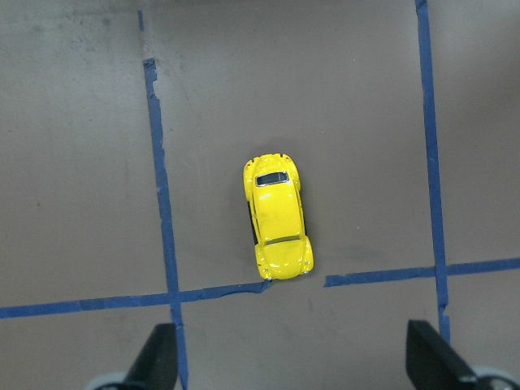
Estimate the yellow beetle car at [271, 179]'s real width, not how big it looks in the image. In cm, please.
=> 4.3 cm.
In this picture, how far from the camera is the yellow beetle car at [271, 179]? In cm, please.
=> 30.4 cm.
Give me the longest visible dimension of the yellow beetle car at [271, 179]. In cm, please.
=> 10.5 cm.
